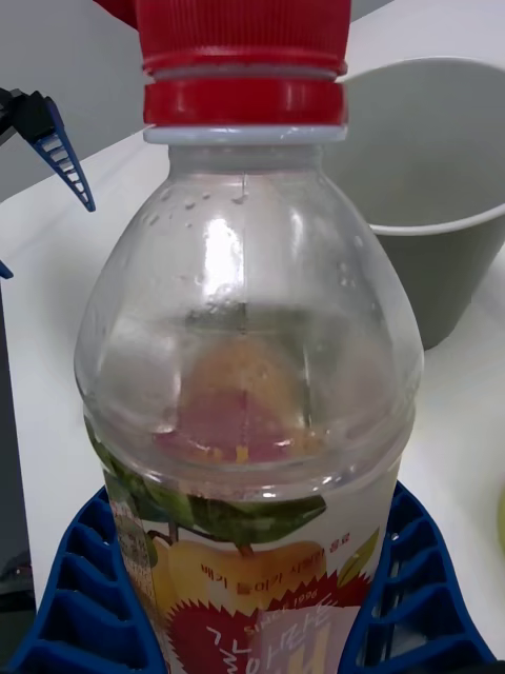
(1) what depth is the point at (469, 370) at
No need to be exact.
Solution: 44 cm.
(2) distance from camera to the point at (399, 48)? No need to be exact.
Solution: 75 cm.
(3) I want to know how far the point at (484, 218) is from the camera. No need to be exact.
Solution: 26 cm.
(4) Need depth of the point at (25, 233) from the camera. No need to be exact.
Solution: 73 cm.
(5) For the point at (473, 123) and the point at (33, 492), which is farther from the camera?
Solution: The point at (33, 492).
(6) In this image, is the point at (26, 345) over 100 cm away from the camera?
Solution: No.
